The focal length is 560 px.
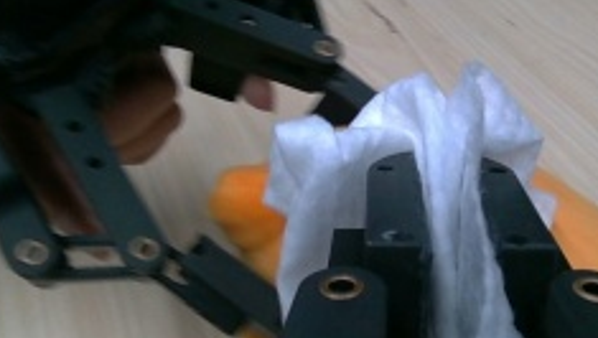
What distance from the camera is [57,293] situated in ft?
0.828

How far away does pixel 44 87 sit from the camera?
0.487ft

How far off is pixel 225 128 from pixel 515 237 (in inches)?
10.08

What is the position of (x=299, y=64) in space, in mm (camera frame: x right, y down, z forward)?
(1, -31, 165)

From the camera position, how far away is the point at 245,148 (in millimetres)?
306

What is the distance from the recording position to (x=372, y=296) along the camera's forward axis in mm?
67

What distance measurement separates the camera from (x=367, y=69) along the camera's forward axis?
347mm

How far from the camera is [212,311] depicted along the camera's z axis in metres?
0.129

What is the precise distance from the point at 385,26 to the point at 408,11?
2.7cm

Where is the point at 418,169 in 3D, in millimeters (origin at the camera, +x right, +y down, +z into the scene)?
(22, 0, 98)

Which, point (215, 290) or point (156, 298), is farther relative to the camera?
point (156, 298)

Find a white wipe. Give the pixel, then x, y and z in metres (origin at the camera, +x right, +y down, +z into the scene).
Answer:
(454, 235), at (0.025, 0.010, 0.085)

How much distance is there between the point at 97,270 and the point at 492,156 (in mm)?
96

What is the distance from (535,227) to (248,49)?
0.356 ft

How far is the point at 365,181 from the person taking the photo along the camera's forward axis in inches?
4.02

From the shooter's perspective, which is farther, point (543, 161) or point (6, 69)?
point (543, 161)

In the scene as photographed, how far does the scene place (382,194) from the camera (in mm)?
87

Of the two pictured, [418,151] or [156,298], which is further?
[156,298]
